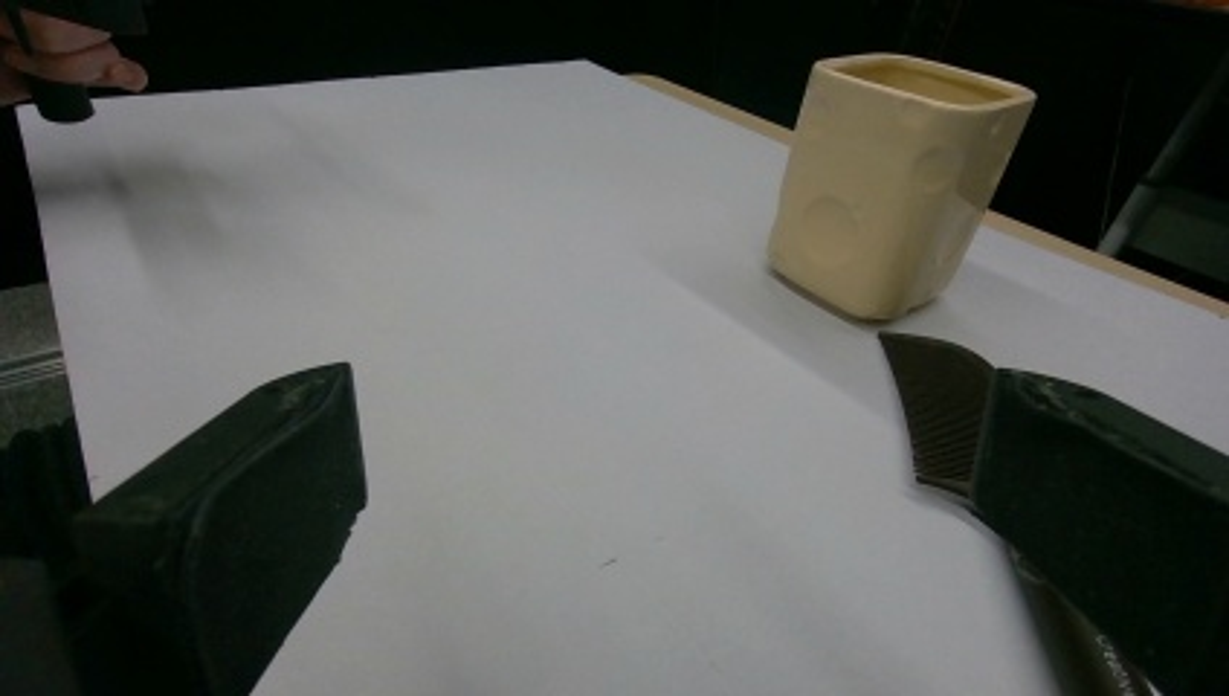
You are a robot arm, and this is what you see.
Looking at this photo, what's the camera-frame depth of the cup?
Approximately 0.257 meters.
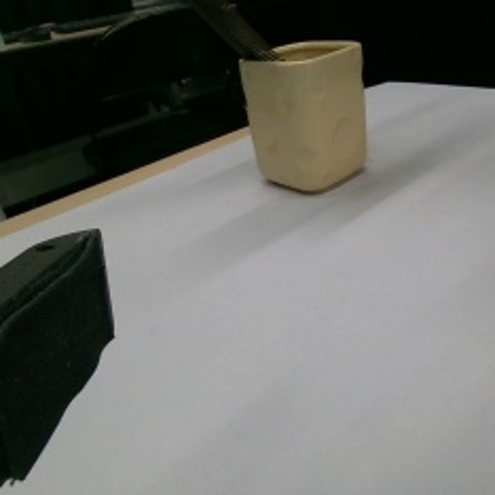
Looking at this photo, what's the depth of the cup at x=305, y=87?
Approximately 0.346 meters.
